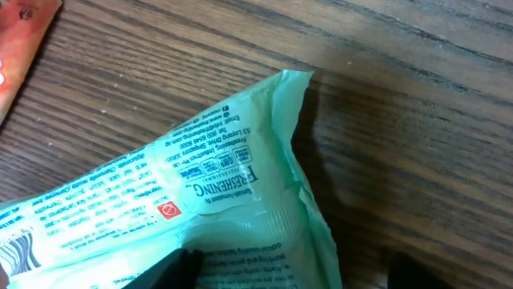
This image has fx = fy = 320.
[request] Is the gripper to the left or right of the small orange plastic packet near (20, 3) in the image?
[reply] Right
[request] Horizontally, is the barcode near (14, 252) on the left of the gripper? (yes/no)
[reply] Yes
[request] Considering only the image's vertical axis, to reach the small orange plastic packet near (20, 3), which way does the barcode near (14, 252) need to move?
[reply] Up
